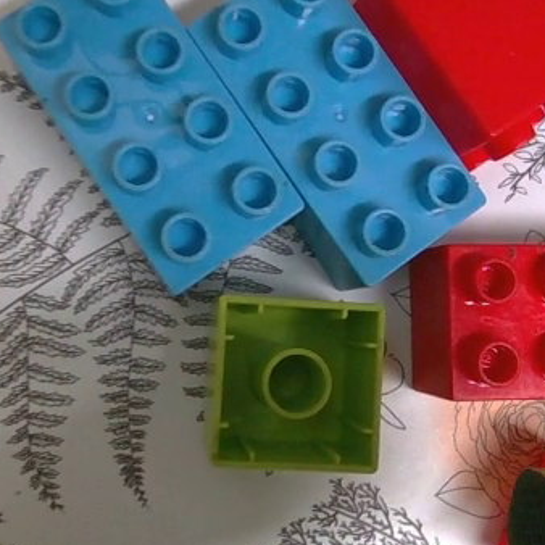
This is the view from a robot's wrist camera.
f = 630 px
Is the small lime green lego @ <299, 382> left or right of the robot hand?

Confirmed: right.

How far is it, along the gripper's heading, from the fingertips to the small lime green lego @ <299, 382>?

Roughly 3.8 cm.

